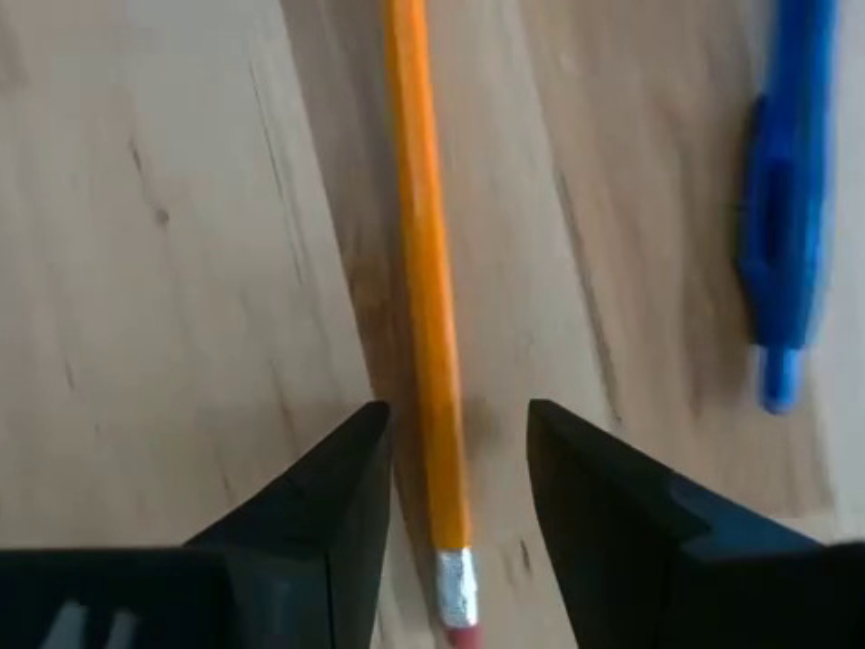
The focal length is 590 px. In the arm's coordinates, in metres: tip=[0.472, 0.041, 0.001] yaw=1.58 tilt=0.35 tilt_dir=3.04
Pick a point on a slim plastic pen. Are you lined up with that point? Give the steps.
Slim plastic pen: pixel (778, 196)
Where the gripper would land: (466, 425)
Gap right in the image: about 0.058 m
Gap up in the image: about 0.042 m
Image right, in the arm's axes = (cos(yaw), sin(yaw)) = (cos(1.58), sin(1.58)) = (-0.009, 1.000)
Image up, in the arm's axes = (-sin(yaw), cos(yaw)) = (-1.000, -0.009)
Move = gap right * image right + gap up * image up = 0.058 * (-0.009, 1.000) + 0.042 * (-1.000, -0.009) = (-0.043, 0.058) m
Goal = tip + move = (0.472, 0.041) + (-0.043, 0.058) = (0.429, 0.099) m
Distance to move = sqrt((-0.043)^2 + 0.058^2) = 0.072 m
Lined up (within 0.02 m)? 0.072 >= 0.02, so no
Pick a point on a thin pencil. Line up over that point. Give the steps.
Thin pencil: pixel (423, 323)
Where the gripper would land: (466, 425)
Gap right in the image: about -0.009 m
Gap up in the image: about 0.019 m
Image right, in the arm's axes = (cos(yaw), sin(yaw)) = (cos(1.58), sin(1.58)) = (-0.009, 1.000)
Image up, in the arm's axes = (-sin(yaw), cos(yaw)) = (-1.000, -0.009)
Move = gap right * image right + gap up * image up = -0.009 * (-0.009, 1.000) + 0.019 * (-1.000, -0.009) = (-0.019, -0.009) m
Goal = tip + move = (0.472, 0.041) + (-0.019, -0.009) = (0.453, 0.032) m
Distance to move = sqrt((-0.019)^2 + (-0.009)^2) = 0.021 m
Lined up before moving (within 0.02 m)? 0.021 >= 0.02, so no
